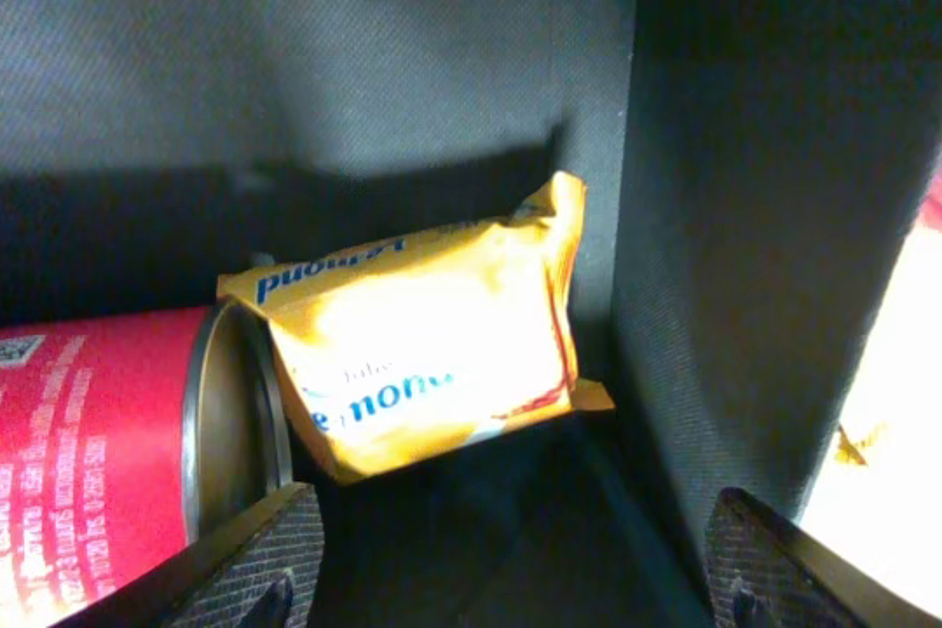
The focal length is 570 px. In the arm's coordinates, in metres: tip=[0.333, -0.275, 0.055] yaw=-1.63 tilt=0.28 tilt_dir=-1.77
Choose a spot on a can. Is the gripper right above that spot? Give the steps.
Can: at (119, 436)
Going straight down, the gripper lands at: (467, 410)
Gap right in the picture ≈ -0.052 m
Gap up in the picture ≈ 0.023 m, ignoring height (the point only appears below the landing spot because of the viewpoint)
Picture right, in the arm's axes = (cos(yaw), sin(yaw)) = (cos(-1.63), sin(-1.63)) = (-0.059, -0.998)
Picture up, in the arm's axes = (-sin(yaw), cos(yaw)) = (0.998, -0.059)
Move = gap right × picture right + gap up × picture up = -0.052 × (-0.059, -0.998) + 0.023 × (0.998, -0.059) = (0.026, 0.051) m
Target = tip + move = (0.333, -0.275) + (0.026, 0.051) = (0.359, -0.224) m
Distance to move = √(0.026² + 0.051²) = 0.057 m
Lined up (within 0.02 m)? 0.057 ≥ 0.02, so no
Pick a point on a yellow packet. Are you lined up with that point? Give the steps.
Yellow packet: at (419, 321)
Going straight down, the gripper lands at: (467, 410)
Gap right in the picture ≈ -0.008 m
Gap up in the picture ≈ 0.021 m
Picture right, in the arm's axes = (cos(yaw), sin(yaw)) = (cos(-1.63), sin(-1.63)) = (-0.059, -0.998)
Picture up, in the arm's axes = (-sin(yaw), cos(yaw)) = (0.998, -0.059)
Move = gap right × picture right + gap up × picture up = -0.008 × (-0.059, -0.998) + 0.021 × (0.998, -0.059) = (0.021, 0.007) m
Target = tip + move = (0.333, -0.275) + (0.021, 0.007) = (0.354, -0.268) m
Distance to move = √(0.021² + 0.007²) = 0.022 m
Lined up (within 0.02 m)? 0.022 ≥ 0.02, so no
